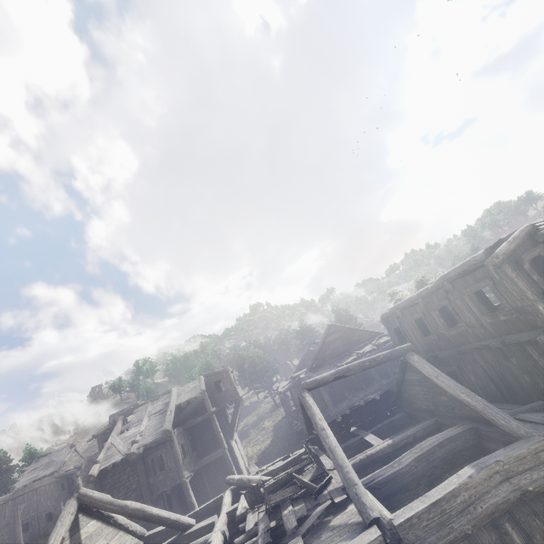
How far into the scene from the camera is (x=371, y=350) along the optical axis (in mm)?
23625

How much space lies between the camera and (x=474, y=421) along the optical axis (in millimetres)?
8766

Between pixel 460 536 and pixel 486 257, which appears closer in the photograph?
pixel 460 536

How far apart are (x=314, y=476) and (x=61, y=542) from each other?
27.6 ft

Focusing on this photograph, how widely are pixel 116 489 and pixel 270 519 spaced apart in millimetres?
14044

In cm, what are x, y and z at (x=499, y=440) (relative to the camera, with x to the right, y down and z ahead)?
(655, 486, 784)

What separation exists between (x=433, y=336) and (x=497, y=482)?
7.68 meters

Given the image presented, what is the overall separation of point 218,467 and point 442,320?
2011 centimetres

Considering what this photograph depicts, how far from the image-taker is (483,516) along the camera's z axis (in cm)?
596

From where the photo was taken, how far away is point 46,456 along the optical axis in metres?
38.5

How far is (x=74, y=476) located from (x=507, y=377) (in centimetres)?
4783

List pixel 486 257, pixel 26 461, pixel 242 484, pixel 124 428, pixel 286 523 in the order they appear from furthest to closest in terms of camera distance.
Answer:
pixel 26 461 → pixel 124 428 → pixel 242 484 → pixel 486 257 → pixel 286 523

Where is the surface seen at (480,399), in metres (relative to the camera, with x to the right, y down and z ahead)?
(6.45, 3.93, 8.41)

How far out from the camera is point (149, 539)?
41.6 ft

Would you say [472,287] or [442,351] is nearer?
[472,287]

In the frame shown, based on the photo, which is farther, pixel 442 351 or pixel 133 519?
pixel 133 519

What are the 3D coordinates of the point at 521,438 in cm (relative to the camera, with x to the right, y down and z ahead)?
(641, 427, 698)

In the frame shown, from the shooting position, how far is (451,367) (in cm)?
1285

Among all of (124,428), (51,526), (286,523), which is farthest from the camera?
(51,526)

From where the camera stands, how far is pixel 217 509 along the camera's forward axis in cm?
1311

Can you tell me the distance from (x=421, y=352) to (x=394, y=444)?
605cm

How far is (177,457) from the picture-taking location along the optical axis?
58.4ft

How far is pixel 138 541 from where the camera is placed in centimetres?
1237
